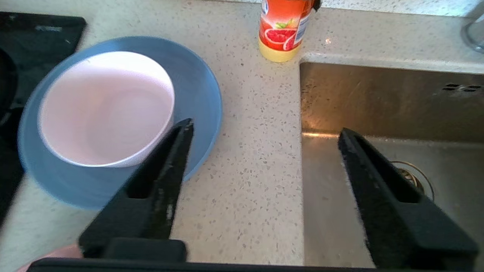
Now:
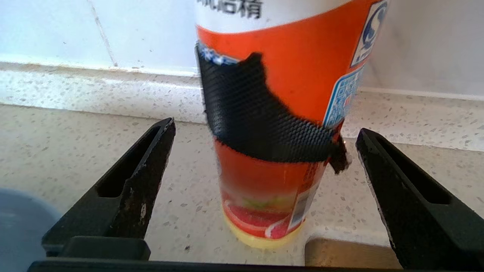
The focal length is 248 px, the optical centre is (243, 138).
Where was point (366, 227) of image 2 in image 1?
[330, 52]
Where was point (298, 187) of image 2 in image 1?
[301, 14]
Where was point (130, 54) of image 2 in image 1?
out of view
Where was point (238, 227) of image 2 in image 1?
[269, 47]
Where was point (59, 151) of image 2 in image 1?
[148, 22]
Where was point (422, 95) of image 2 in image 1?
out of view
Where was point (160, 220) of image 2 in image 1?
[225, 53]
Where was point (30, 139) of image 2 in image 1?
[125, 16]
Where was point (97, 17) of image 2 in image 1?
out of view
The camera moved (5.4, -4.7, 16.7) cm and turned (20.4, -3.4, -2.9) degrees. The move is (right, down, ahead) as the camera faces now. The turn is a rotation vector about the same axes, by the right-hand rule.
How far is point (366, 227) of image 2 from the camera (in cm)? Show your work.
In image 1: (330, 52)
Lens distortion: small
Without the rotation = (330, 52) rotated by (-20.4, 3.4, 2.9) degrees = (344, 147)
Parallax in y = 147 - 227 = -80 px
Pixels from centre = 147 - 138 = 9 px
Depth = (focal length * move down - pixels from centre * move ahead) / parallax = (248 * (-4.7) - 9 * 16.7) / (-80) = (-1165.6 - 150.3) / (-80) = -1315.9 / (-80) = 16.4 cm
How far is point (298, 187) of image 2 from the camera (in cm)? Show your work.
In image 1: (301, 14)
Lens distortion: small
Without the rotation = (301, 14) rotated by (-20.4, 3.4, 2.9) degrees = (314, 113)
Parallax in y = 113 - 187 = -74 px
Pixels from centre = 113 - 138 = -25 px
Depth = (focal length * move down - pixels from centre * move ahead) / parallax = (248 * (-4.7) - (-25) * 16.7) / (-74) = (-1165.6 - (-417.5)) / (-74) = -748.1 / (-74) = 10.1 cm
